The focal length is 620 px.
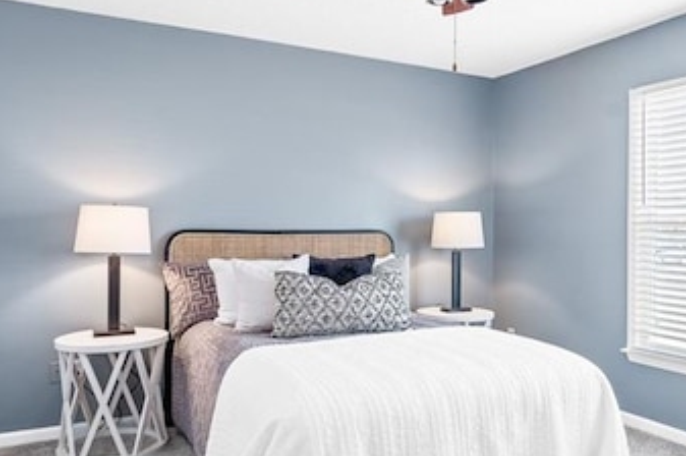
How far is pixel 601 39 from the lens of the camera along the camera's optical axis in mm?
4122

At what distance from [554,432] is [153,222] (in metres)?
2.78

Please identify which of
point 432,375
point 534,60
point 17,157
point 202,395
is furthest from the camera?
point 534,60

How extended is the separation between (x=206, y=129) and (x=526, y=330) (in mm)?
2849

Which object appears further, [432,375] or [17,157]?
[17,157]

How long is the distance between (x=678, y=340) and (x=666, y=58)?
1747mm

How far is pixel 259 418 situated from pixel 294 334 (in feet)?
3.38

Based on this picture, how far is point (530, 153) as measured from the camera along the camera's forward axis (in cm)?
482

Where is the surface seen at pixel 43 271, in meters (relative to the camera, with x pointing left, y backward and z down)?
(1.75, -3.88, 0.26)

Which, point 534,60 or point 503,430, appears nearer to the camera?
point 503,430

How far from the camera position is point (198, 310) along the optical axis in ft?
12.6

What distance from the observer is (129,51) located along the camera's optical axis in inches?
161

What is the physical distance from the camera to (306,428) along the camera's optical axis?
206 centimetres

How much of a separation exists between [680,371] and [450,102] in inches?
107

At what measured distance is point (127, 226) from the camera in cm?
358

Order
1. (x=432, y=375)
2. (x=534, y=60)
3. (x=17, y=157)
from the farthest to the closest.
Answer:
1. (x=534, y=60)
2. (x=17, y=157)
3. (x=432, y=375)

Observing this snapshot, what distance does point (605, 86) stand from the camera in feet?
13.6

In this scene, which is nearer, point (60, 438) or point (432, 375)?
point (432, 375)

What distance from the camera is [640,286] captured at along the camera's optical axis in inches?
152

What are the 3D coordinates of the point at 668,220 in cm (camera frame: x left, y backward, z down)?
(-202, -368, -4)

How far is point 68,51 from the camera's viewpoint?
13.0ft

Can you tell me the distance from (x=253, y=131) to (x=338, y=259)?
1225 millimetres

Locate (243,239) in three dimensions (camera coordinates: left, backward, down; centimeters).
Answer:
(66, -431, 8)
